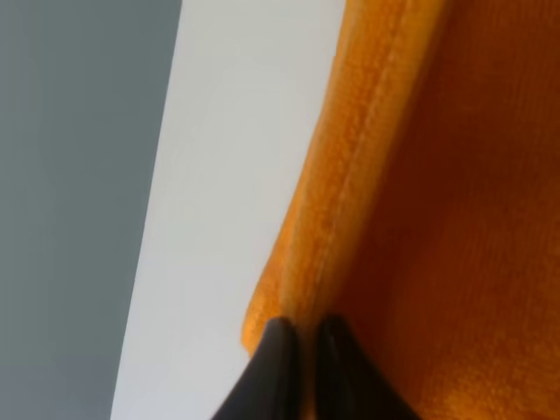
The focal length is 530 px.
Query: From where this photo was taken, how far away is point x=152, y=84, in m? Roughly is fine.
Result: 0.25 m.
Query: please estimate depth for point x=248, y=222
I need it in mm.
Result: 201 mm.
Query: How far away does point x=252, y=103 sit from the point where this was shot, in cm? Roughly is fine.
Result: 20 cm.
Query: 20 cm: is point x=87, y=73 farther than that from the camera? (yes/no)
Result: Yes.
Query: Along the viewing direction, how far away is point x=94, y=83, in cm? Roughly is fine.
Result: 27 cm.
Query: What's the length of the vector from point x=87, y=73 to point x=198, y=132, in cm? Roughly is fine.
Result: 10 cm.
